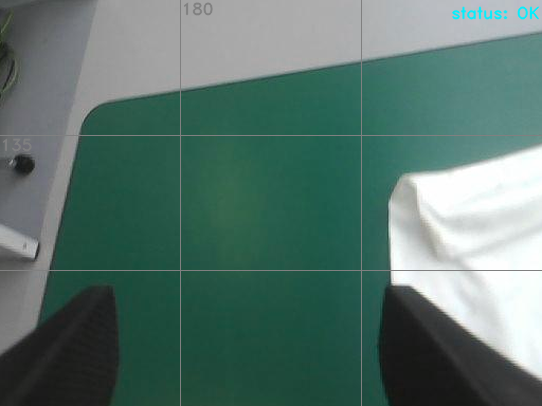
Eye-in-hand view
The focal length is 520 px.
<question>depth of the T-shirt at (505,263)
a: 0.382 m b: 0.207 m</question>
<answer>a</answer>
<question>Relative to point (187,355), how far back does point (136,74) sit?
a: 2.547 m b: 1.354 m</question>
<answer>b</answer>
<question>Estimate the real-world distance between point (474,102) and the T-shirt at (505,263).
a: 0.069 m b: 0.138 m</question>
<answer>b</answer>
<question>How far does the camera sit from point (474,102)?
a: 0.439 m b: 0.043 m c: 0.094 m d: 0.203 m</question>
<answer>a</answer>
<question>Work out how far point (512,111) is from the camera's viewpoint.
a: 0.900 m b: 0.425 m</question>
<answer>b</answer>
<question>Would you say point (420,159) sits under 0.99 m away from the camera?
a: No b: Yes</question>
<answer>b</answer>
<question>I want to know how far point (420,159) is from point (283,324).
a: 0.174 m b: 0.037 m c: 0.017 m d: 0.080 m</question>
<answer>a</answer>
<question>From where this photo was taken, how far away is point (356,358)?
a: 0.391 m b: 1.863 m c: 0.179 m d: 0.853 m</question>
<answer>a</answer>
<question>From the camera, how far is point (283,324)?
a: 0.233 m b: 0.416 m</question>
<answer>b</answer>
